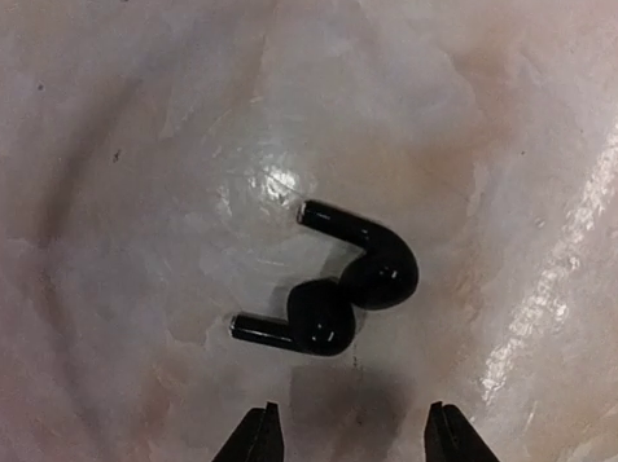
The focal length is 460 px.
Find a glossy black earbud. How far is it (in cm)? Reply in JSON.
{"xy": [381, 277], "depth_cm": 10.3}
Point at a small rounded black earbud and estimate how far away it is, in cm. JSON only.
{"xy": [321, 328], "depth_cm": 10.2}
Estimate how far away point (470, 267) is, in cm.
10.7
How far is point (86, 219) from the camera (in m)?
0.114
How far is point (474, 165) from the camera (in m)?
0.106
